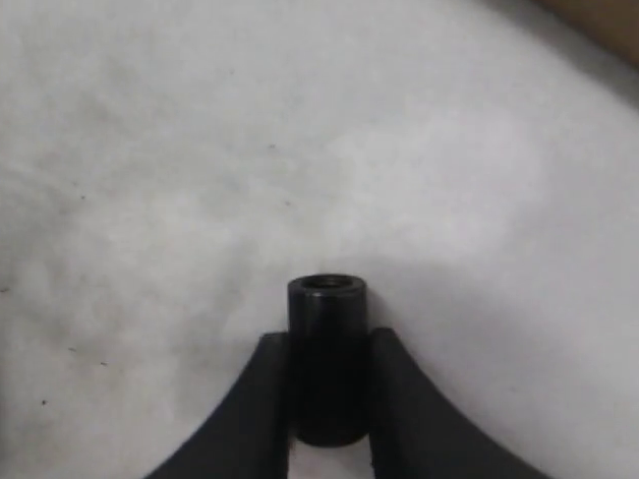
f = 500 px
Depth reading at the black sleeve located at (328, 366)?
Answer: 10.7 cm.
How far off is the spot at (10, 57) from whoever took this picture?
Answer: 11.2 cm.
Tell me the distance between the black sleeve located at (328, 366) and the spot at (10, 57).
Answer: 9.8 cm.
